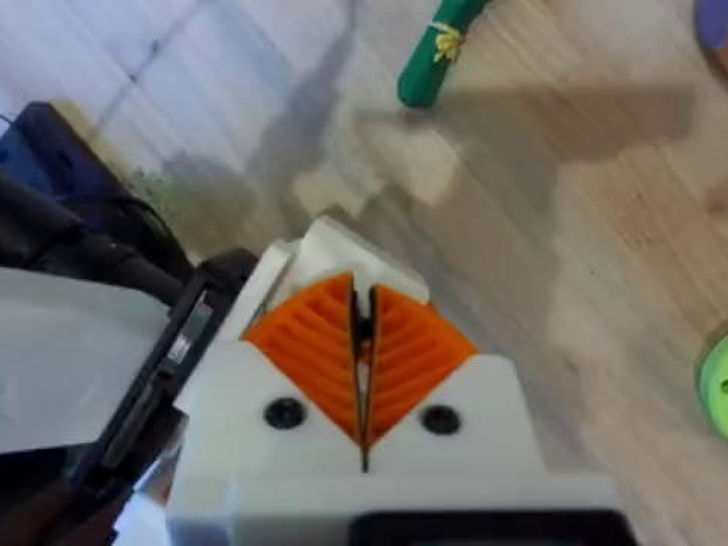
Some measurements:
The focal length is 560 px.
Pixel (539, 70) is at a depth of 33.4 cm.
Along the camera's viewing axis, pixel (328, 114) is 36.2 cm out.
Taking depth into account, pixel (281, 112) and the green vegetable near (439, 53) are 11.2 cm apart.
